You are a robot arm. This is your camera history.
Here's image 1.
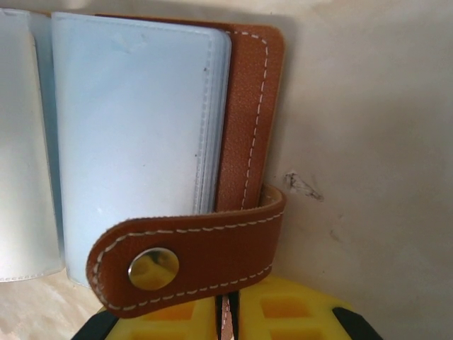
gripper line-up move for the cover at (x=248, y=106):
5 millimeters to the right; 57 millimeters up
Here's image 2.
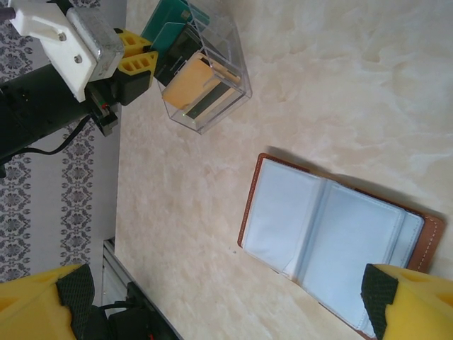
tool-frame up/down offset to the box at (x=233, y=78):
33 millimeters up
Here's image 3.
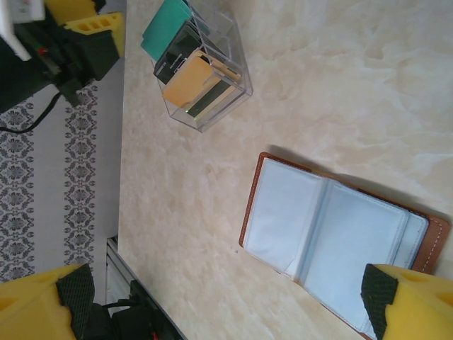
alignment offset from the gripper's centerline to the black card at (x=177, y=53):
54 millimeters to the left; 58 millimeters up
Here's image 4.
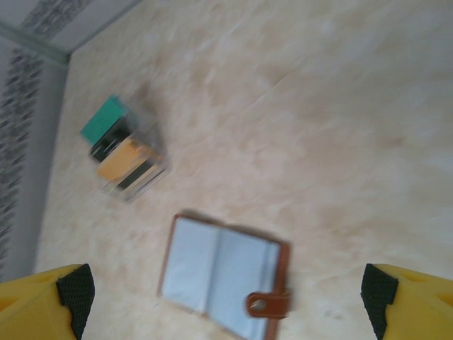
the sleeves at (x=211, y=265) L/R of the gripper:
Left
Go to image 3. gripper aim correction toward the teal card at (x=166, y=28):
67 millimeters to the left; 83 millimeters up
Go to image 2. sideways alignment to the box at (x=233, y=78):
8 millimeters to the right
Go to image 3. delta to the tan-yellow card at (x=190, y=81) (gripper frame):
40 millimeters to the left; 29 millimeters up; 254 millimeters forward
